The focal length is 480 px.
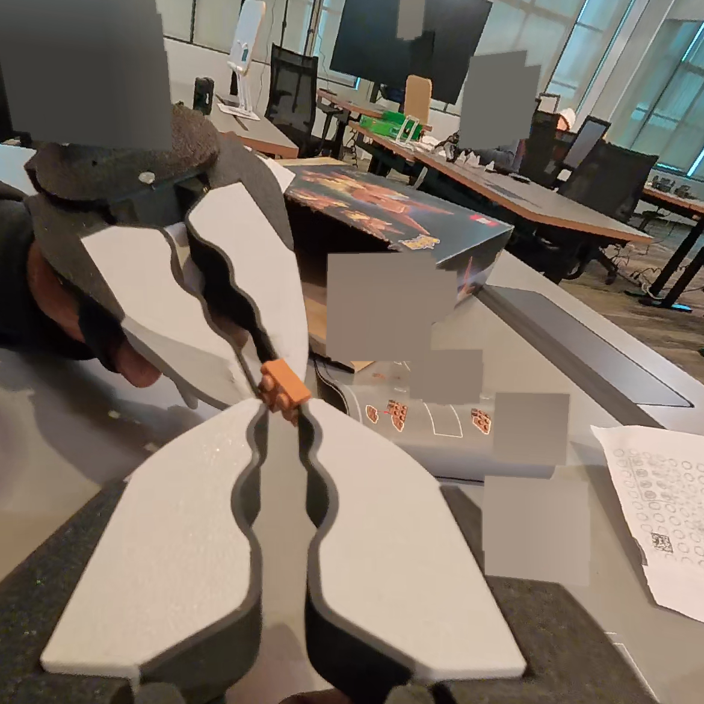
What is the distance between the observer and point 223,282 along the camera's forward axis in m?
0.183

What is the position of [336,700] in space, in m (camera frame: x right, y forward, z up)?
(-0.006, 0.154, -0.125)

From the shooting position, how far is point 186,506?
0.082m

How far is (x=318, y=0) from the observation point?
500.0 centimetres

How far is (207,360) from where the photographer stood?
0.495 feet

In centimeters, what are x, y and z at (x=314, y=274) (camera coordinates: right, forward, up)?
(-4.0, 47.8, 6.8)

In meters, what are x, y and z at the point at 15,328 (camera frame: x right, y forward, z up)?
(-0.200, 0.268, 0.013)

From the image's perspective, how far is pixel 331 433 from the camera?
0.110m

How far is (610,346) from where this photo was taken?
0.603 meters

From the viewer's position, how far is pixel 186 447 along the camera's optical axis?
9.9 cm

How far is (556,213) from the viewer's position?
249.6cm

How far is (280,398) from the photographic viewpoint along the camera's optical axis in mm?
143
